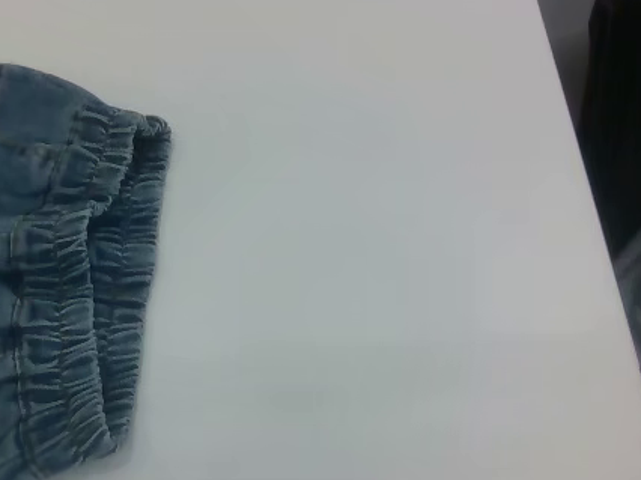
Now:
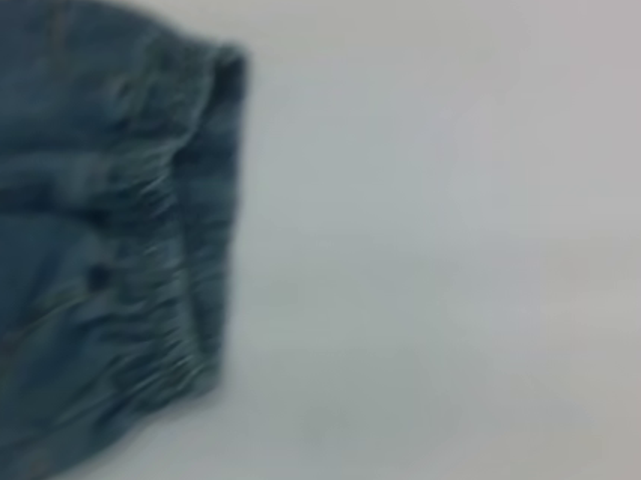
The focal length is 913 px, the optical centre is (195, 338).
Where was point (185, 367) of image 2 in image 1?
[94, 425]
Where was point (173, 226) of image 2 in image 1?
[89, 289]
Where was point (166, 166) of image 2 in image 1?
[86, 229]
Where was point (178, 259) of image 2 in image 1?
[91, 321]
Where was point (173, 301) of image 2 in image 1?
[86, 360]
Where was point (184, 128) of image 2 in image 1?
[107, 193]
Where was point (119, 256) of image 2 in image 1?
[33, 316]
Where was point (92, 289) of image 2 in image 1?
[3, 349]
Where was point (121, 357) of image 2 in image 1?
[28, 417]
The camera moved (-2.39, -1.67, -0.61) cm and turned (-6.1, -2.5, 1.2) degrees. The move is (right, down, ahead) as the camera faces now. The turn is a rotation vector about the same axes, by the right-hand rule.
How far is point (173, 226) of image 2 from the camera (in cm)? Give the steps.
Match in image 1: (89, 289)
Lens distortion: small
Without the rotation = (89, 289) rotated by (6.1, 2.5, -1.2) degrees = (126, 193)
Shift in x = 126 − 173 = -47 px
Pixels from centre = 126 − 195 = -69 px
Depth = (focal length × move right − pixels from centre × move ahead) ÷ shift = (913 × (-2.39) − (-69) × (-0.61)) ÷ (-47) = (-2182.07 − 42.09) ÷ (-47) = -2224.16 ÷ (-47) = 47.3 cm
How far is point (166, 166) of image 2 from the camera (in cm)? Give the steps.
Match in image 1: (86, 229)
Lens distortion: small
Without the rotation = (86, 229) rotated by (6.1, 2.5, -1.2) degrees = (121, 131)
Shift in x = 121 − 166 = -45 px
Pixels from centre = 121 − 195 = -74 px
Depth = (focal length × move right − pixels from centre × move ahead) ÷ shift = (913 × (-2.39) − (-74) × (-0.61)) ÷ (-45) = (-2182.07 − 45.14) ÷ (-45) = -2227.21 ÷ (-45) = 49.5 cm
